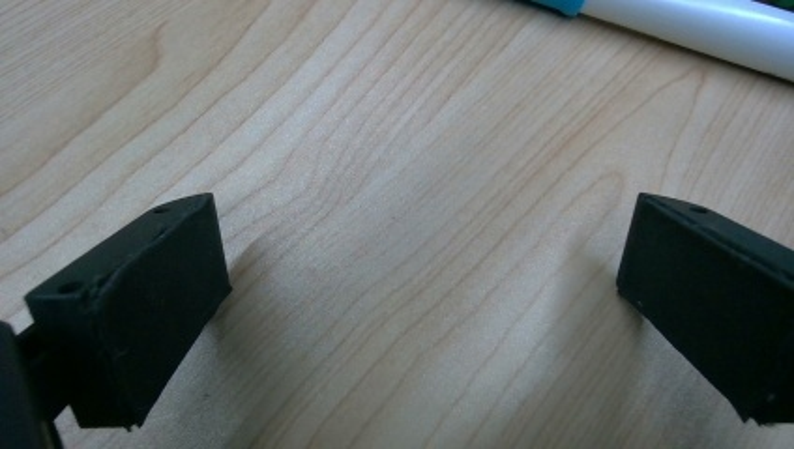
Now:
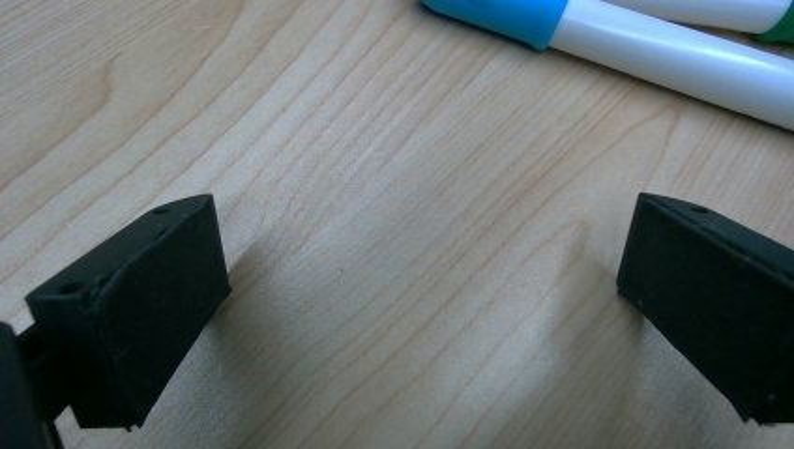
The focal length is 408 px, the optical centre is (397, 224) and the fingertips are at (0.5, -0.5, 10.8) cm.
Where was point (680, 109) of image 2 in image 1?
[706, 70]
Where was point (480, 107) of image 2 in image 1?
[515, 70]
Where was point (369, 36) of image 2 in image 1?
[407, 4]
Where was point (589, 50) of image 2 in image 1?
[619, 14]
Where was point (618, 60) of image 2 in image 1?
[647, 24]
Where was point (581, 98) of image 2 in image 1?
[611, 61]
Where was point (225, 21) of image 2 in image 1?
out of view
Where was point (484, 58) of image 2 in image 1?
[517, 25]
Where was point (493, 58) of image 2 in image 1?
[525, 25]
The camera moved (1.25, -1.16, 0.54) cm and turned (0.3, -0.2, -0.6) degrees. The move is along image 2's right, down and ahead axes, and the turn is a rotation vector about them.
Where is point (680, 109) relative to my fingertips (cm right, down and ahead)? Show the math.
Match in image 1: (706, 70)
Lens distortion: small
Corrected for the turn = (706, 70) rotated by (-0.3, 0.2, 0.6) degrees = (709, 75)
Parallax in y = 75 - 109 = -34 px
Pixels from centre = 75 - 224 = -149 px
Depth = (focal length * move down - pixels from centre * move ahead) / parallax = (408 * (-1.16) - (-149) * 0.54) / (-34) = (-473.28 - (-80.46)) / (-34) = -392.82 / (-34) = 11.6 cm
Right of the camera = (x - centre x) * depth / focal length = (680 - 397) * 11.6 / 408 = 8.0 cm
Down from the camera = (y - centre y) * depth / focal length = (109 - 224) * 11.6 / 408 = -3.3 cm
Offset = (right, down, depth) - fingertips = (8.0, -3.3, 11.6) - (0.5, -0.5, 10.8) = (7.5, -2.8, 0.8) cm
Would closing now pinch that exact spot? no
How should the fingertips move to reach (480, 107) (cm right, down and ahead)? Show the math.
Match in image 1: (515, 70)
Lens distortion: small
Corrected for the turn = (515, 70) rotated by (-0.3, 0.2, 0.6) degrees = (518, 74)
Parallax in x = 518 - 480 = 38 px
Pixels from centre = 518 - 397 = 121 px
Depth = (focal length * move right - pixels from centre * move ahead) / parallax = (408 * 1.25 - 121 * 0.54) / 38 = (510 - 65.34) / 38 = 444.66 / 38 = 11.7 cm
Right of the camera = (x - centre x) * depth / focal length = (480 - 397) * 11.7 / 408 = 2.4 cm
Down from the camera = (y - centre y) * depth / focal length = (107 - 224) * 11.7 / 408 = -3.4 cm
Offset = (right, down, depth) - fingertips = (2.4, -3.4, 11.7) - (0.5, -0.5, 10.8) = (1.9, -2.9, 0.9) cm
Would closing now pinch that exact spot? no
